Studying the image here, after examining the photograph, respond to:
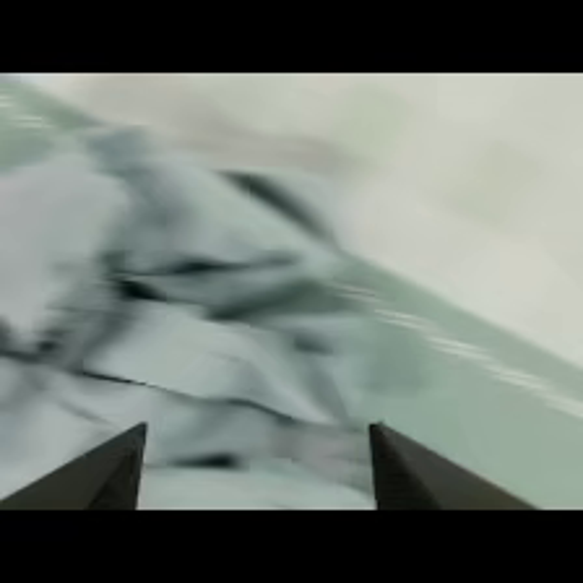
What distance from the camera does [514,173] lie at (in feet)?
0.998

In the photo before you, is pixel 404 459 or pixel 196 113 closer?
pixel 404 459

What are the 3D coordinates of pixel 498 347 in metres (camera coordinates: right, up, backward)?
(0.132, -0.013, -0.322)

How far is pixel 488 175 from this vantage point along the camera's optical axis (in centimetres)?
30.9

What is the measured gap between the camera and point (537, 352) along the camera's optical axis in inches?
12.43

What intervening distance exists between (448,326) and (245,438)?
0.461ft

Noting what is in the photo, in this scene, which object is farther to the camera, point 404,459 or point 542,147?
point 542,147

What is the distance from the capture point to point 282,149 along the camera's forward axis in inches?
13.84

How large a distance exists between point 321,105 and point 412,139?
57 mm

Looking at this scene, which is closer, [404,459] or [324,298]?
[404,459]

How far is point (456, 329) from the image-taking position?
32.8cm

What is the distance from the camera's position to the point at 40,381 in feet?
1.341

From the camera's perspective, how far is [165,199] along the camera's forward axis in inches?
14.88

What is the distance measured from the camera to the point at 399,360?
339mm

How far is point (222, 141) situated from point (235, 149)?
10 millimetres

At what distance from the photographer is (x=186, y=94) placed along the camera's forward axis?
0.370m

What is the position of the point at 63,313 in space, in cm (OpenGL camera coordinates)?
(-12.6, 0.7, -39.8)

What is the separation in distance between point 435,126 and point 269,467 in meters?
0.220

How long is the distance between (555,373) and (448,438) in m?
0.066

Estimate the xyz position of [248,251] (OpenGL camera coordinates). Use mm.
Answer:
(-3, 44, -360)

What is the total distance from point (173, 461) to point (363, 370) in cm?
13.7
